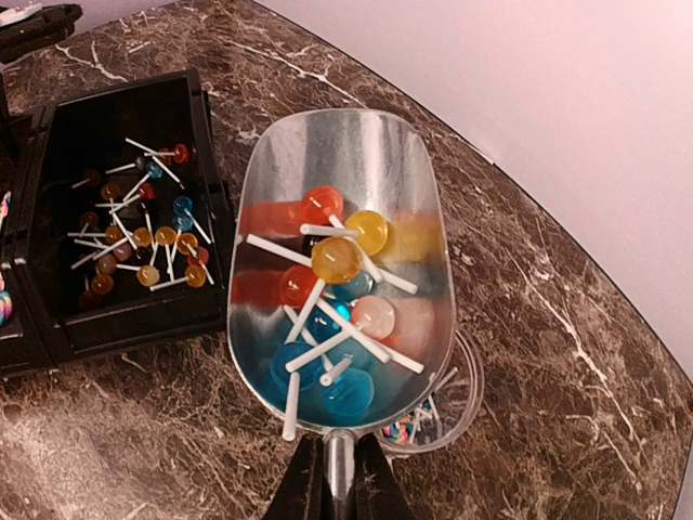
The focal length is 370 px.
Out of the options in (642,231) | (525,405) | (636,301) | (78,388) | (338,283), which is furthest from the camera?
(636,301)

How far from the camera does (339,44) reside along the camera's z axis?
21.35 inches

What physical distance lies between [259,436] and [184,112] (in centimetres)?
24.4

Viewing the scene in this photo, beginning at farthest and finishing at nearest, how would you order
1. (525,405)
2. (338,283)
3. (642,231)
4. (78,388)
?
(642,231) → (525,405) → (78,388) → (338,283)

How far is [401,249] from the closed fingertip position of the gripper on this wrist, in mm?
62

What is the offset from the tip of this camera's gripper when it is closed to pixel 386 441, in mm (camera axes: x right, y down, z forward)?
(36, 82, 158)

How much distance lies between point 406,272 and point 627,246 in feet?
1.543

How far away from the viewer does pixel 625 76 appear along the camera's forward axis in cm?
29.1

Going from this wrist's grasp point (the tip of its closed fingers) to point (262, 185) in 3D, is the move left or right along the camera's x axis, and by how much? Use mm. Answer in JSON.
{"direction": "left", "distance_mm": 23}

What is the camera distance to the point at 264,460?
22.9 centimetres

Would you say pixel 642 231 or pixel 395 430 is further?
pixel 642 231

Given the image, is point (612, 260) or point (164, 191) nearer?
point (164, 191)

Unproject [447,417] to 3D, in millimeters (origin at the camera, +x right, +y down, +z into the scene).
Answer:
(91, 128, 275)

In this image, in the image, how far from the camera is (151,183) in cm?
25.9

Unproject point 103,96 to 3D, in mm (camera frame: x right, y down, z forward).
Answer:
(-165, -116, 210)

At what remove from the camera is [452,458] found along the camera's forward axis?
0.258 meters

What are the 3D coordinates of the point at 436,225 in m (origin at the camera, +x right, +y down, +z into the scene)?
(0.029, -0.010, 0.105)

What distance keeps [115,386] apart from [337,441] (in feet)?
0.736

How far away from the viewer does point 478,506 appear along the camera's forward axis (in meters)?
0.240

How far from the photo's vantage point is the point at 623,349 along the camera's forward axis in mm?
360

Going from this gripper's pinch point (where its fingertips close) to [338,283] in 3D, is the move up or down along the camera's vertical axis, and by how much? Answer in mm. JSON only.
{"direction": "up", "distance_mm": 45}

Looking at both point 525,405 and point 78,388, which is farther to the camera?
point 525,405

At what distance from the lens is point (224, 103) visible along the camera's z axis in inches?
15.63

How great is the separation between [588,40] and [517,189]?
0.709 feet

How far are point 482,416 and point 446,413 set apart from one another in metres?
0.037

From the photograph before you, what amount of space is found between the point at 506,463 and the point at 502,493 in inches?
1.07

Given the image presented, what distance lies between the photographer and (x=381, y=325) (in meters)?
0.104
